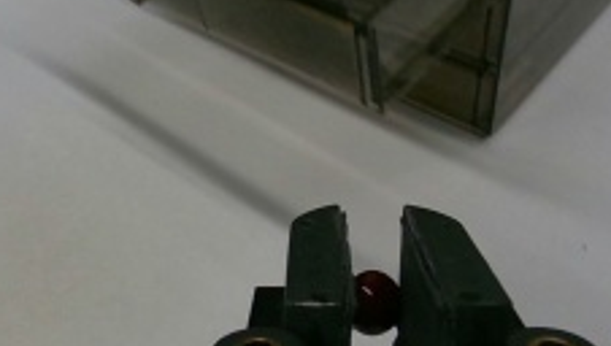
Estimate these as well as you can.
The distance between the lens and the spot at pixel x=455, y=247 is 8 cm.
The camera is separated from the spot at pixel x=260, y=139 by 28 cm.
The direct distance between the small dark red bead near x=371, y=298 and the spot at pixel x=28, y=323 works out to 18 cm.
